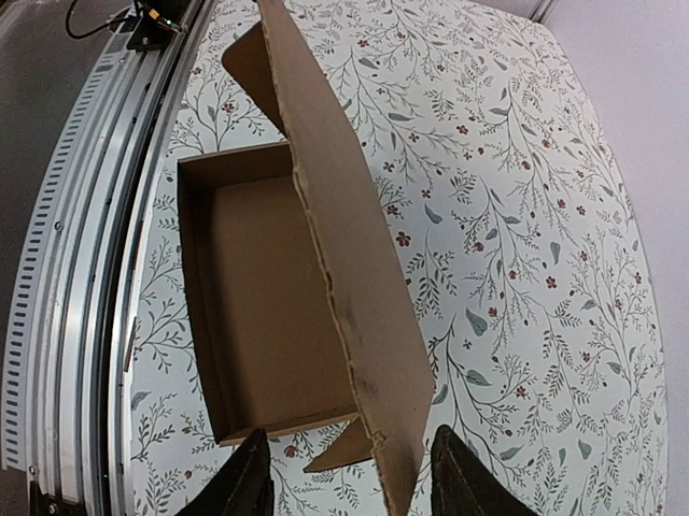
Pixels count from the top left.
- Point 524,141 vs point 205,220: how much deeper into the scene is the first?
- The gap is 4.7 inches.
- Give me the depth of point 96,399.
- Its depth is about 11.6 inches.
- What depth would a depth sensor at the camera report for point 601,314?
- The depth is 16.0 inches.
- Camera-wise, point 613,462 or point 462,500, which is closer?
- The nearer one is point 462,500.
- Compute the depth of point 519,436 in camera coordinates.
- Roughly 13.3 inches from the viewpoint.
